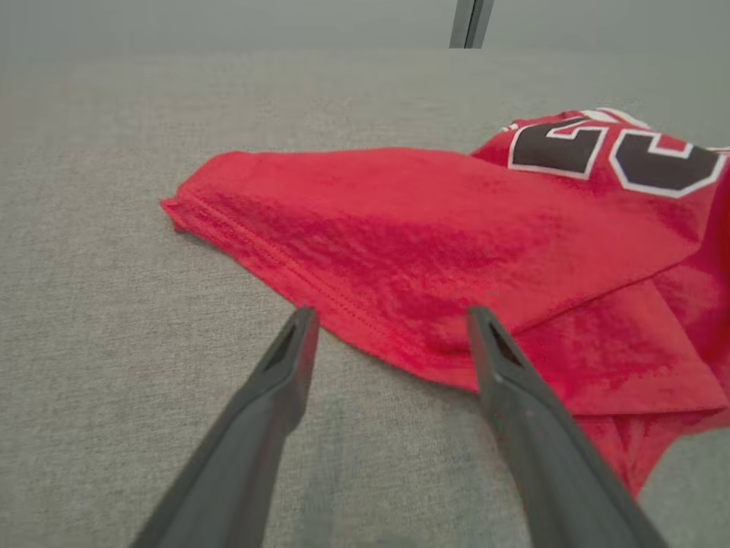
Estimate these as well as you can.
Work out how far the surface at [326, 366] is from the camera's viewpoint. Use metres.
0.164m.
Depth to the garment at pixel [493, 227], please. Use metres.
0.158m.
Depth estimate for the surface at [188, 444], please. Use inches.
5.8in.
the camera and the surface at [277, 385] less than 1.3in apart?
No.
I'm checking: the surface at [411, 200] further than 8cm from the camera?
Yes.
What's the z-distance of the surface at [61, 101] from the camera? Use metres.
0.275m.
